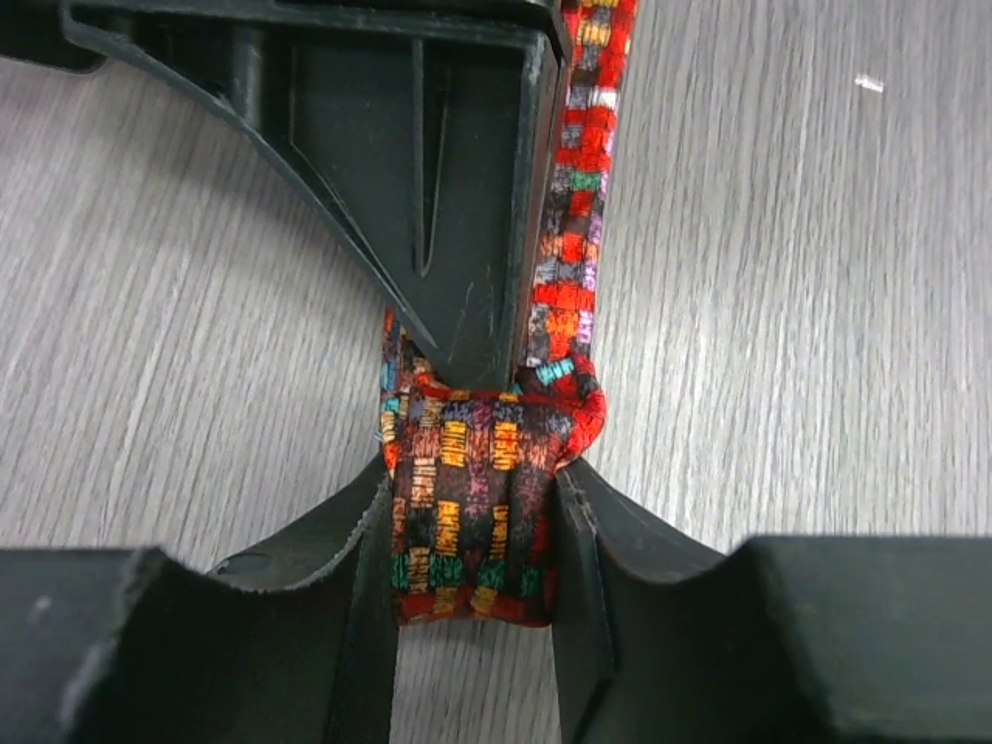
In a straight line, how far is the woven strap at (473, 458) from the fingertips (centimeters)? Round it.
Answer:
3 centimeters
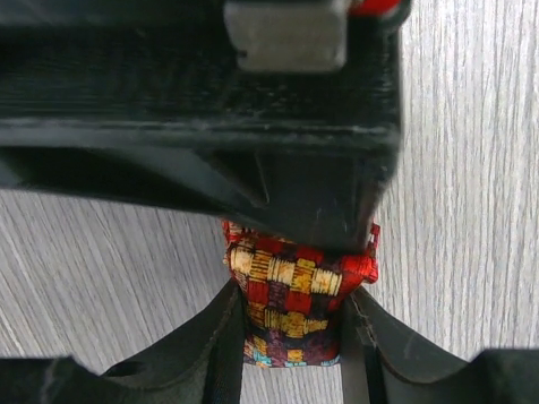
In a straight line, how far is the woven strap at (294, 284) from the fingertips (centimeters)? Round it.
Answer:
3 centimeters
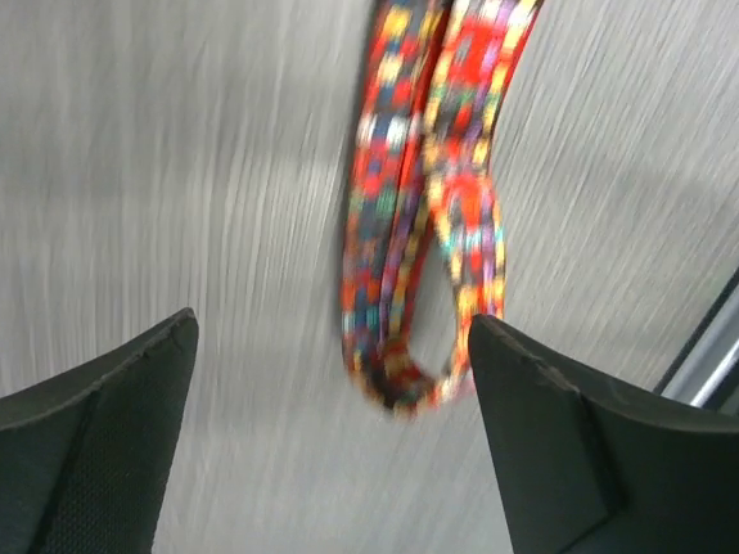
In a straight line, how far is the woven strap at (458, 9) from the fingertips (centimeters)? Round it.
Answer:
11 centimeters
